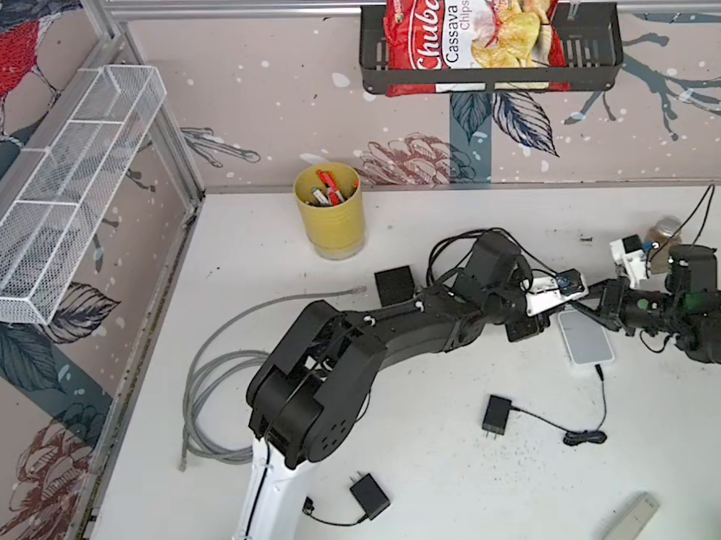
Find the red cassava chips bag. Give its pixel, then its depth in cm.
(430, 21), 88.7 cm
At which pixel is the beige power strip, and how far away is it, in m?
(638, 514), 0.790 m
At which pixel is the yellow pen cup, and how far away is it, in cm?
(332, 207), 100.4 cm
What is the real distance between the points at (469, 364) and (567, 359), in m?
0.162
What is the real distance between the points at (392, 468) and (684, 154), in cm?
84.6
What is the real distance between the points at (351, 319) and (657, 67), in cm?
78.7
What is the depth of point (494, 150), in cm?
122.2
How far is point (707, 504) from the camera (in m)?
0.821
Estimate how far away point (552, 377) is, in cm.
96.0
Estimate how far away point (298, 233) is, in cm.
109.3
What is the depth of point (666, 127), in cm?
118.1
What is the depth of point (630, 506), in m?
0.827
